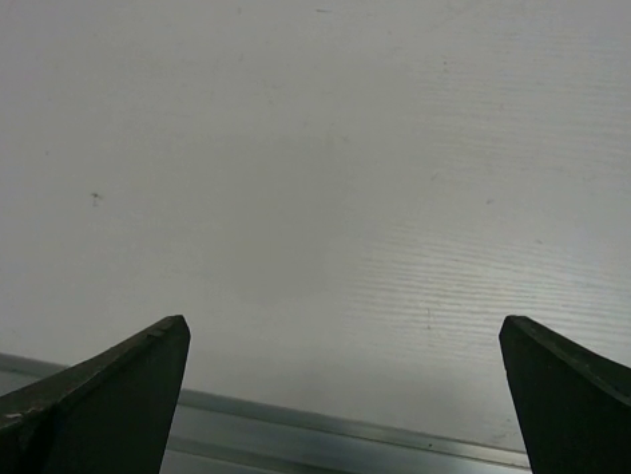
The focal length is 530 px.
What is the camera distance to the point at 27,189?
0.388 metres

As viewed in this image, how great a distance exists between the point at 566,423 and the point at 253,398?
0.834 ft

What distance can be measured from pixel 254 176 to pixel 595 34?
24.7 cm

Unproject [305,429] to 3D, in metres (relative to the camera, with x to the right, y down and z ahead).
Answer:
(-0.006, 0.118, 0.321)

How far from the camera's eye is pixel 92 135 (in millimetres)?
388

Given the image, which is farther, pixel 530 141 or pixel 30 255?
pixel 30 255

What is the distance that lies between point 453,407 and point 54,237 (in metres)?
0.292

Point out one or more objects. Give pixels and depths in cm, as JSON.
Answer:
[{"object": "table", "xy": [342, 121], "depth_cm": 35.6}]

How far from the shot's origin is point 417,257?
329 mm

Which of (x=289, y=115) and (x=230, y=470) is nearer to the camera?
(x=230, y=470)

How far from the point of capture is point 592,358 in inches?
4.04

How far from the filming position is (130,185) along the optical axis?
37.4 centimetres

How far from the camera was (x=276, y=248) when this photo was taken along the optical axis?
13.64 inches

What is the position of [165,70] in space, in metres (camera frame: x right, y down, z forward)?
(-0.108, -0.120, 0.388)

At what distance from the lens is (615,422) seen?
0.081 meters

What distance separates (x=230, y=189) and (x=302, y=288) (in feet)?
0.277

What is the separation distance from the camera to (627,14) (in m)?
0.337

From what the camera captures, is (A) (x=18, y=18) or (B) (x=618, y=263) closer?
(B) (x=618, y=263)
